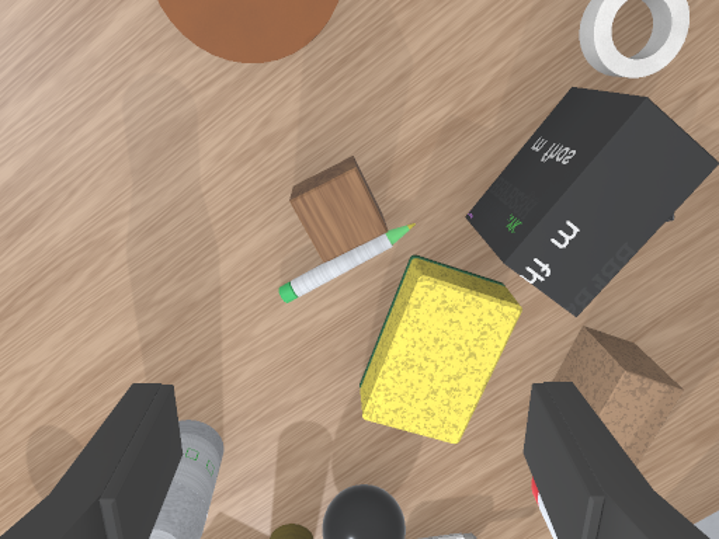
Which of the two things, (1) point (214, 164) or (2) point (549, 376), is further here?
(2) point (549, 376)

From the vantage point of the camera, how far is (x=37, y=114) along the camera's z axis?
32.7cm

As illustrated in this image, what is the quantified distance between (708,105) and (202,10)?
290mm

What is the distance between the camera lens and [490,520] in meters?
0.441

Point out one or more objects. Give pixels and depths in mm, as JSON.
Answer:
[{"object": "sponge", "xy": [437, 350], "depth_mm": 345}, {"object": "marker", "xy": [340, 264], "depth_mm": 354}, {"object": "ball", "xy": [364, 515], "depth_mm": 380}, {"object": "bottle", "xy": [191, 483], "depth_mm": 347}, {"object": "box", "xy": [589, 193], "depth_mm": 269}, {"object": "cube", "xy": [337, 209], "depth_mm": 313}]

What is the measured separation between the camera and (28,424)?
394 mm

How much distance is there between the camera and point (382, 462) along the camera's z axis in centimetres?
41.8

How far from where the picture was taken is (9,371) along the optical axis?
1.245 ft

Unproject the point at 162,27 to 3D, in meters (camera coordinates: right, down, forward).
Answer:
(-0.105, -0.129, 0.315)

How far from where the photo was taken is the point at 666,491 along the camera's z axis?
17.33 inches

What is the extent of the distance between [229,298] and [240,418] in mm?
89

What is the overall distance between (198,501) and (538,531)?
25.9cm

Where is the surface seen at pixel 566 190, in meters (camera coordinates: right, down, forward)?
(0.094, -0.036, 0.269)

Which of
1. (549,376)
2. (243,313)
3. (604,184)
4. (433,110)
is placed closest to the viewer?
(604,184)

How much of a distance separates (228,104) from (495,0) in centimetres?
15.6

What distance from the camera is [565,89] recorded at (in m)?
0.336

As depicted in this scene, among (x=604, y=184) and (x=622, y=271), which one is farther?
(x=622, y=271)

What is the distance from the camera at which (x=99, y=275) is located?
361mm
